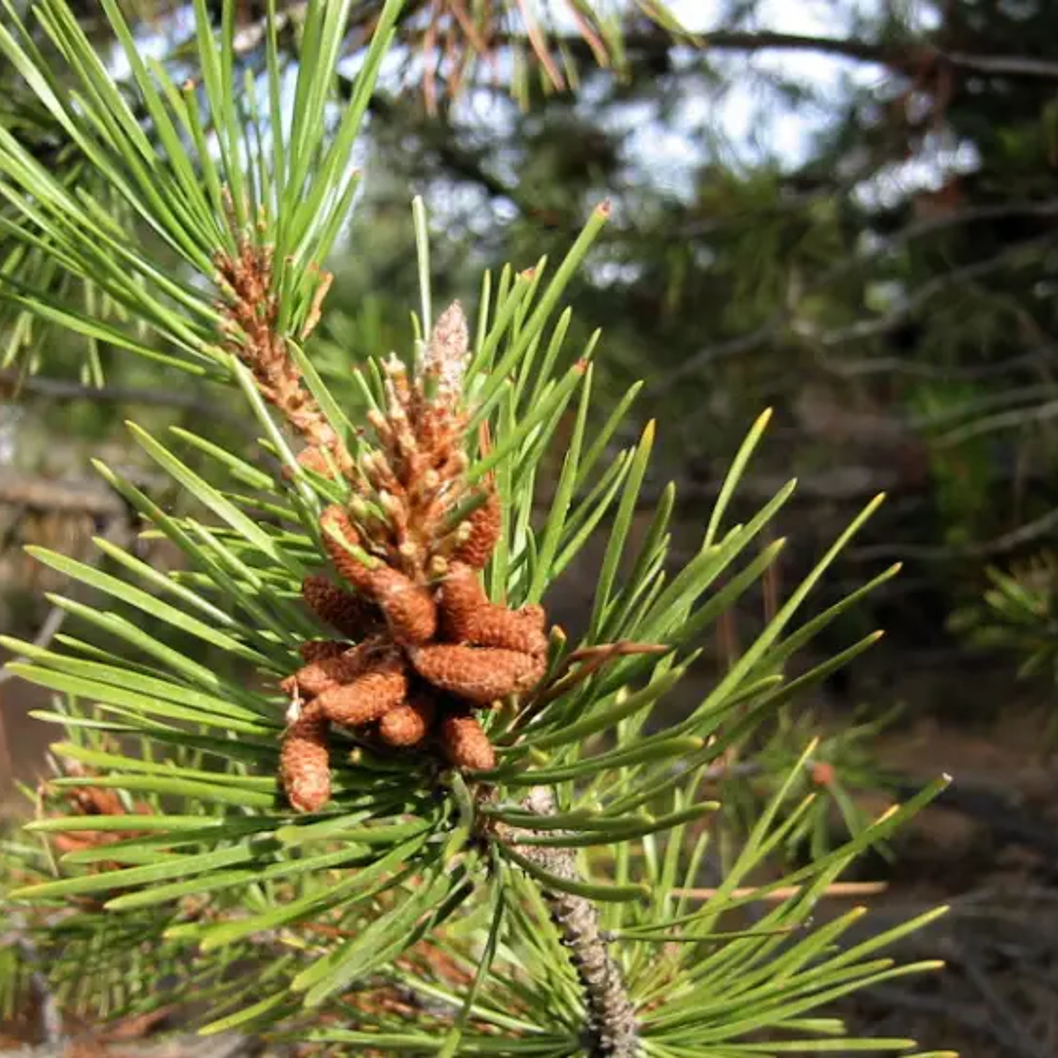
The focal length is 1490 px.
Operator: What's the range from the camera to pixel (231, 229)? Give it in mm. Digits only.
Robot: 150
Operator: What distance separates the brown pollen cone @ (477, 670) from the camera? Give it in mm. Digits only.
Robot: 134
Operator: What's the range from the camera to the pine cone cluster @ (408, 657)? Give it in mm. Digits only.
Robot: 139
Operator: If I'm looking through this camera, how far away is pixel (436, 591)? Give it in mm. Digits only.
Robot: 138
Operator: Give an estimate of the distance between the pine cone cluster @ (408, 657) and the brown pollen cone @ (477, 670). Give it in mm. Digits only.
Robot: 8
